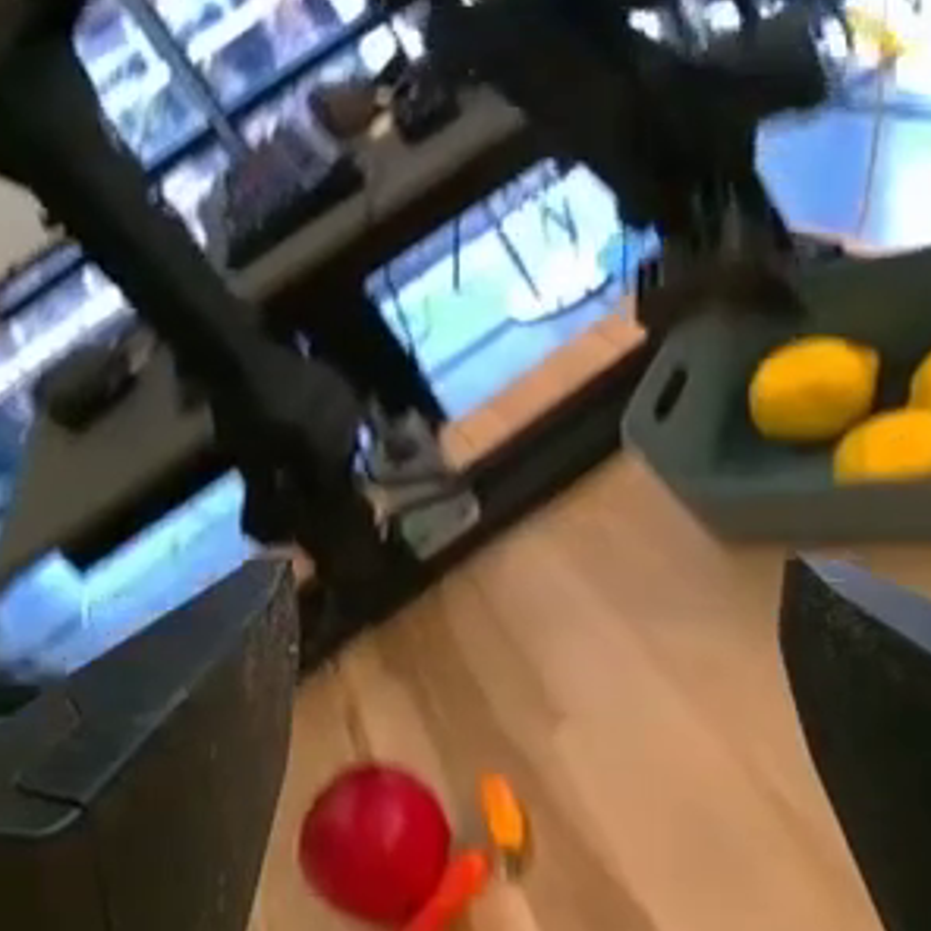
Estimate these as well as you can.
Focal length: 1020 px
the on-screen vertical direction for getting the red fruit near (375,828) to the yellow lemon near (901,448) is up
The red fruit near (375,828), as compared with the yellow lemon, is found further to the left in the image.
